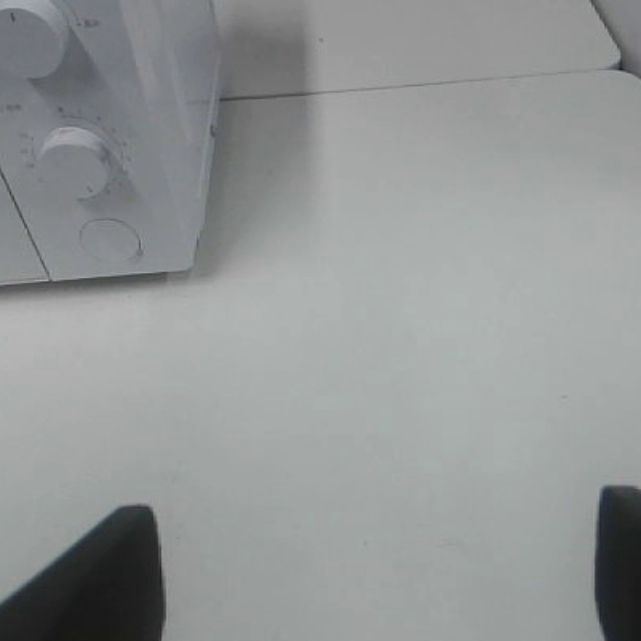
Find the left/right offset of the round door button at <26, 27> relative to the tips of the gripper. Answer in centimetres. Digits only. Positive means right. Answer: -15.3
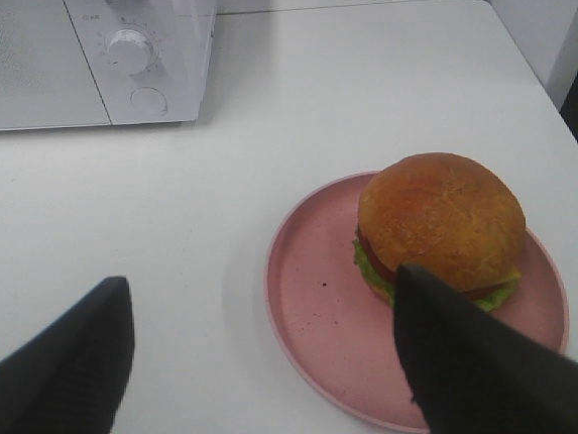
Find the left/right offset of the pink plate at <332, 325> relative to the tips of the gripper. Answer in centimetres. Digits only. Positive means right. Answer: 6.1
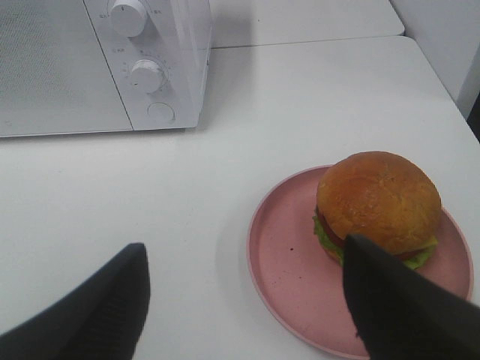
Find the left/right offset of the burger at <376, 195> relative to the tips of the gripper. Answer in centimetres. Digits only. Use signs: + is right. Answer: 11.8
